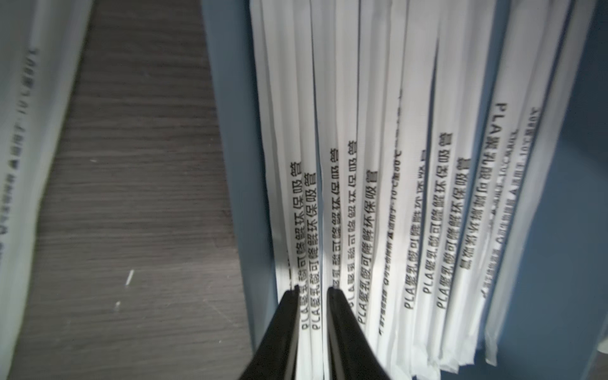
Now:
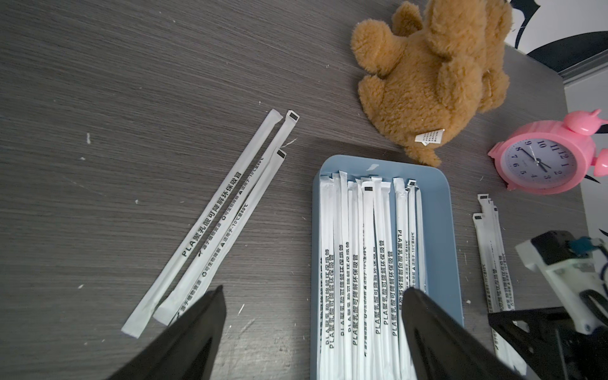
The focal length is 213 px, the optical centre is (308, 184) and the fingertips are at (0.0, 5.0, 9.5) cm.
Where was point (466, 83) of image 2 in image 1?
out of view
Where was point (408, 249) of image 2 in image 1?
[512, 150]
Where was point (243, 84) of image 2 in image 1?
out of view
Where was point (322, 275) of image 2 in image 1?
[286, 219]
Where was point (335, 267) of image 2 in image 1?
[320, 198]
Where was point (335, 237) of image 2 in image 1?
[320, 131]
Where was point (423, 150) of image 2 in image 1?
out of view
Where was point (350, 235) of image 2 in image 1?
[361, 123]
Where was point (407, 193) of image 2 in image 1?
out of view
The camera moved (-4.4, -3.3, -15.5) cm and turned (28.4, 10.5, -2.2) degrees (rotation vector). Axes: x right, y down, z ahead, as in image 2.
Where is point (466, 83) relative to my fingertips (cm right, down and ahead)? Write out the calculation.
In image 1: out of view, so can't triangulate
Depth by eye: about 20.6 cm
Right of the camera: about 15.3 cm
Down from the camera: about -9.2 cm
From the fingertips = (right, down, depth) - fingertips = (15.3, -9.2, 20.6) - (0.0, 5.0, 9.5) = (15.3, -14.2, 11.1) cm
Is that point where the fingertips would close? no
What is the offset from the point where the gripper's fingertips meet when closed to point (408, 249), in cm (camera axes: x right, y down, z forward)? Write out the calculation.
In image 1: (512, 150)
Lens distortion: small
With the camera's turn undone = (512, 150) rotated by (-28.4, -10.5, 2.2) degrees = (455, 263)
Shift in x = 455 - 408 = 47 px
Pixels from centre = 455 - 308 = 147 px
Depth = (focal length * move right - pixels from centre * move ahead) / shift = (213 * (-4.4) - 147 * (-15.5)) / 47 = (-937.2 - (-2278.5)) / 47 = 1341.3 / 47 = 28.5 cm
Right of the camera: about 13.3 cm
Down from the camera: about 8.2 cm
From the fingertips = (right, down, depth) - fingertips = (13.3, 8.2, 28.5) - (0.0, 5.0, 9.5) = (13.3, 3.2, 19.0) cm
Is that point where the fingertips would close? no
